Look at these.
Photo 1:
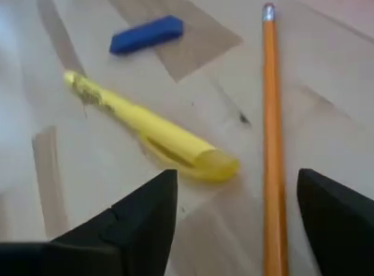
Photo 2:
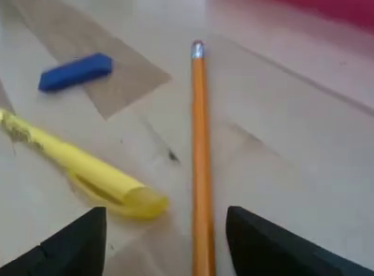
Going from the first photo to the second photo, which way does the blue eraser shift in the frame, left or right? left
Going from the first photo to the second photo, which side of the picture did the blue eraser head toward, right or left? left
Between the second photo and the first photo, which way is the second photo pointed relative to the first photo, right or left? right
